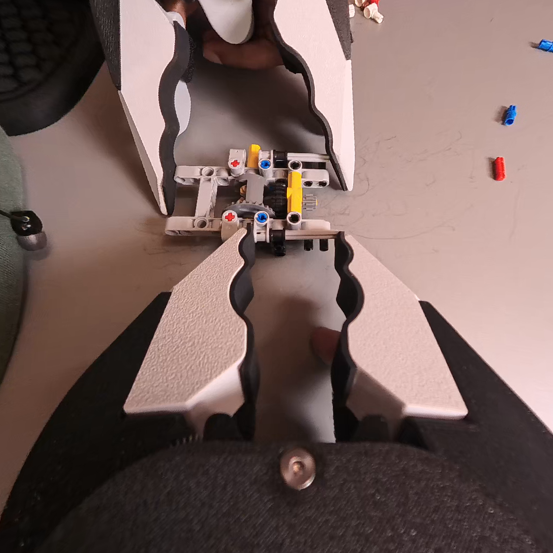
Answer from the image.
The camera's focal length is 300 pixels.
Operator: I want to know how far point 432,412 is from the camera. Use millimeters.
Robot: 61 mm
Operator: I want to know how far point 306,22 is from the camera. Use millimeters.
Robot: 130 mm
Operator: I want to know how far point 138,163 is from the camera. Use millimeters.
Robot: 199 mm
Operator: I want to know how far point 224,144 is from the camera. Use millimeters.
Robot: 197 mm
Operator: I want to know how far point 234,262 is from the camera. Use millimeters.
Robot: 109 mm
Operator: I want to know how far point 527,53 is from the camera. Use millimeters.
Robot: 195 mm
